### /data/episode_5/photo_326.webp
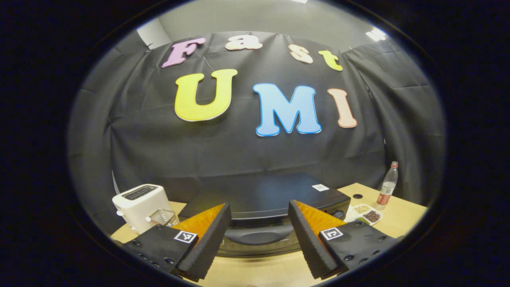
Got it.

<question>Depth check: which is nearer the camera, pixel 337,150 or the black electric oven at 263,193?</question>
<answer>The black electric oven at 263,193 sits closer.</answer>
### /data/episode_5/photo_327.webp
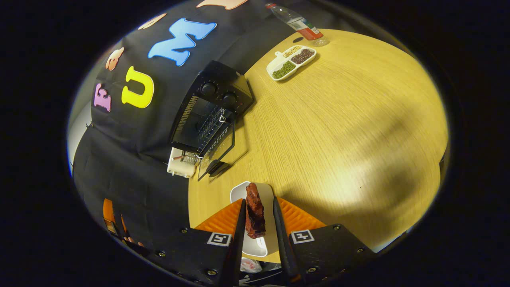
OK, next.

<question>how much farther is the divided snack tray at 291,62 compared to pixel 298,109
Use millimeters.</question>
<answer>About 38 millimetres further away.</answer>
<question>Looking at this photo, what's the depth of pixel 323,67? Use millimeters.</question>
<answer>191 millimetres, roughly.</answer>
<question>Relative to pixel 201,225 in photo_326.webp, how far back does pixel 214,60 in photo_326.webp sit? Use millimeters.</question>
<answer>Pixel 214,60 in photo_326.webp is 509 millimetres farther back.</answer>
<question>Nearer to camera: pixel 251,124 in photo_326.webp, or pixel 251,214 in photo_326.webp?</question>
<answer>Pixel 251,214 in photo_326.webp sits closer.</answer>
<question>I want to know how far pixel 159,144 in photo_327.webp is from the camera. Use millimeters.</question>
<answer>It's about 824 millimetres away.</answer>
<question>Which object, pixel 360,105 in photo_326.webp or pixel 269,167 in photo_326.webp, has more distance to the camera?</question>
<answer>I think pixel 360,105 in photo_326.webp.</answer>
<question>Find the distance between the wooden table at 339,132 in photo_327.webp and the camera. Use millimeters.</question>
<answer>Depth: 143 millimetres.</answer>
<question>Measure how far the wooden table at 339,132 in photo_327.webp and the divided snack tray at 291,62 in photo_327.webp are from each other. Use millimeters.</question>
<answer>Roughly 249 millimetres in a straight line.</answer>
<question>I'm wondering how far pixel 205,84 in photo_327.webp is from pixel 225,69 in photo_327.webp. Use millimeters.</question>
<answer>Best guess: 176 millimetres.</answer>
